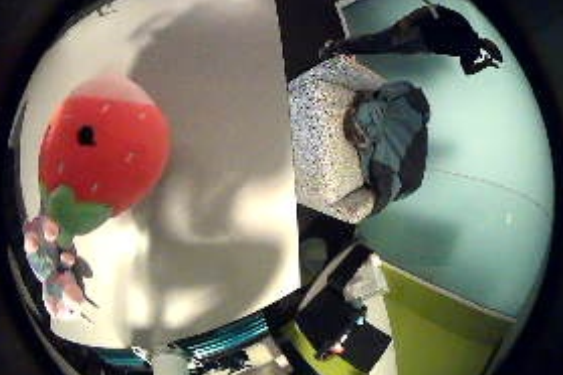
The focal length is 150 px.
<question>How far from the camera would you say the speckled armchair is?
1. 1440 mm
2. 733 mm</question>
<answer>2</answer>
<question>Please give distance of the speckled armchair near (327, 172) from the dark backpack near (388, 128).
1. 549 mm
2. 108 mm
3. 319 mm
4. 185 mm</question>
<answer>1</answer>
